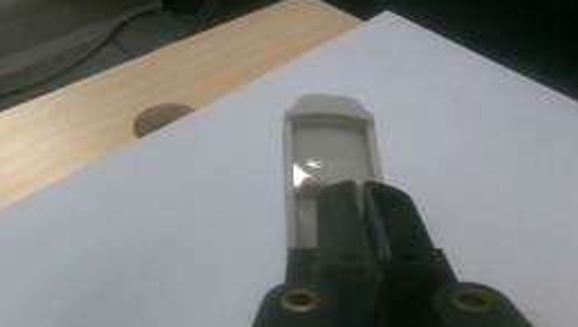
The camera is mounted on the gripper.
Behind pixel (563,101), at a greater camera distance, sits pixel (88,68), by 108.2 centimeters.
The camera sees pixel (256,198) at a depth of 28.0 centimeters.
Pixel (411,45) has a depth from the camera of 43.2 centimeters.
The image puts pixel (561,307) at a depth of 24.5 centimeters.
